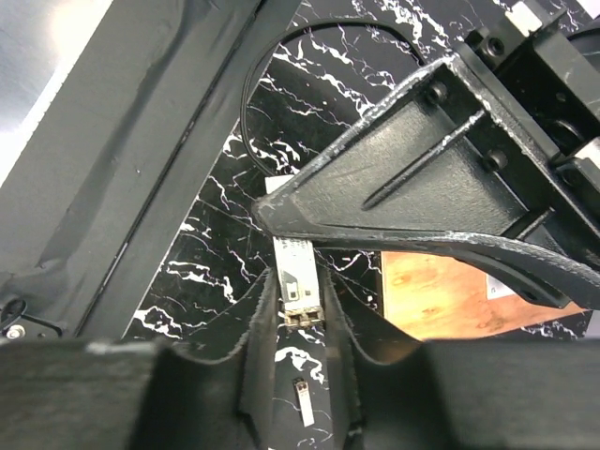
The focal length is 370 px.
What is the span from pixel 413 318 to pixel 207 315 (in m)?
0.275

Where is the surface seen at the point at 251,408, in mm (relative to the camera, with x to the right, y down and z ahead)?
(-12, 41, 83)

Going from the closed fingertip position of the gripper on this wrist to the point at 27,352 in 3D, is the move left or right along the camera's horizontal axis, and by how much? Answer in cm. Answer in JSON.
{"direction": "left", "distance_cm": 2.4}

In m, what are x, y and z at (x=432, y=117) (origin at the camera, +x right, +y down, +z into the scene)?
(0.045, -0.039, 0.129)

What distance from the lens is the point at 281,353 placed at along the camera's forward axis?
449mm

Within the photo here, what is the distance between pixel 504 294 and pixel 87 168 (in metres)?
0.583

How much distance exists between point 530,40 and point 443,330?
478 millimetres

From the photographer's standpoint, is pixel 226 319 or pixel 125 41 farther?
pixel 125 41

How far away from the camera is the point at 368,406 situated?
5.6 centimetres

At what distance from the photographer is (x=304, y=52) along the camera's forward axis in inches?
17.45

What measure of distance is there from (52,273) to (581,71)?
16.71 inches

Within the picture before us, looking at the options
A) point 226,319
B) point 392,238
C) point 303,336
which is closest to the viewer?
point 226,319

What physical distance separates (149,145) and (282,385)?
32.0 cm

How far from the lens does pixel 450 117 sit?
5.06 inches

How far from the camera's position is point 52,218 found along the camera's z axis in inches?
14.03

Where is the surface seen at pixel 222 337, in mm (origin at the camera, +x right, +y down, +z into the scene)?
(-18, 24, 81)

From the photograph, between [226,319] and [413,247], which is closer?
[226,319]

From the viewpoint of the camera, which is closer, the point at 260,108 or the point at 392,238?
the point at 392,238

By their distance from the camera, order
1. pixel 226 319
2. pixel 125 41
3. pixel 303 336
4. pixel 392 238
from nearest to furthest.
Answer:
pixel 226 319 → pixel 392 238 → pixel 125 41 → pixel 303 336

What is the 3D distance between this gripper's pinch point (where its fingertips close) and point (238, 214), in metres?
0.287

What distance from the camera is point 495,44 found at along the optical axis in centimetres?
11.2

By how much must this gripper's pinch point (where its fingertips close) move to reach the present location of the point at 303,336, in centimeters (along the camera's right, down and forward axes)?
(0.1, 11.4, 30.9)

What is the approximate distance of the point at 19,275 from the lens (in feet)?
1.142

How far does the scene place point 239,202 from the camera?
424 millimetres

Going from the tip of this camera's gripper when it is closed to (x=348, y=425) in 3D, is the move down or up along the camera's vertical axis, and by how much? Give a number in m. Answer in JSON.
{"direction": "down", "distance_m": 0.022}

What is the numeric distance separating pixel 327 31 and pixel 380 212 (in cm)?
40.4

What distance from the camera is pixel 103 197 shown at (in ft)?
1.223
